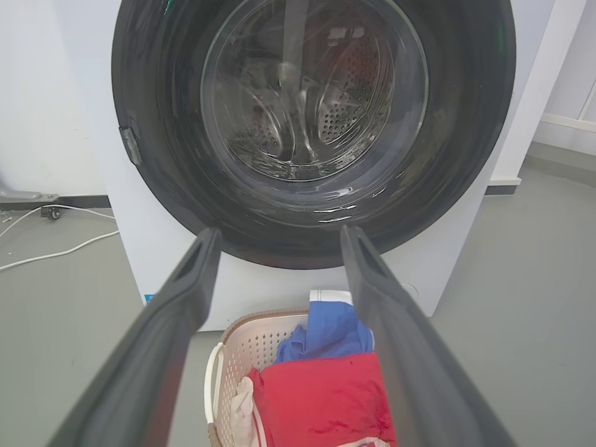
Operator: Tell me the distance from the viewpoint to the spot at (539, 131). [mm]
Robot: 1654
Operator: Give me the range from the camera to the spot at (85, 20). [mm]
Robot: 330
Operator: Between the spot at (570, 429) and the spot at (207, 69), what's the distance? [mm]
Robot: 843
Operator: please estimate depth for the spot at (108, 168)
[mm]
Robot: 428
Operator: Which is farther out, the spot at (570, 429) or the spot at (45, 192)?
Robot: spot at (45, 192)
